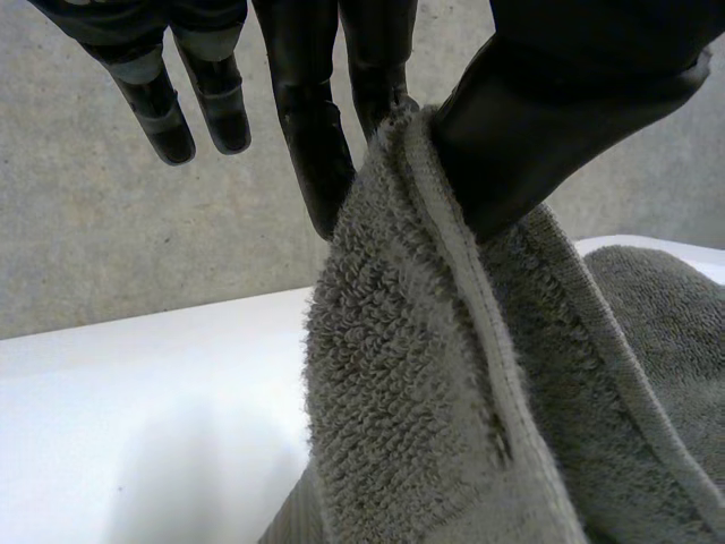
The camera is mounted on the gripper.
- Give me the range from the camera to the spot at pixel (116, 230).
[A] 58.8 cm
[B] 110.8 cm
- [A] 58.8 cm
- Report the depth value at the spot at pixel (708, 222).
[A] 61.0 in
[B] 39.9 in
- [B] 39.9 in
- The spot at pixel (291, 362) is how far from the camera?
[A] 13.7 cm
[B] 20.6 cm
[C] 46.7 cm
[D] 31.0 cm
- [C] 46.7 cm
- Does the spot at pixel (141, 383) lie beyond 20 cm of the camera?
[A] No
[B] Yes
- [B] Yes
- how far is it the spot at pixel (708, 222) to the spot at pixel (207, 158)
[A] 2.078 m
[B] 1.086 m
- [B] 1.086 m
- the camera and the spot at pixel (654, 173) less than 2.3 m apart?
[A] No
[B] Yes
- [B] Yes
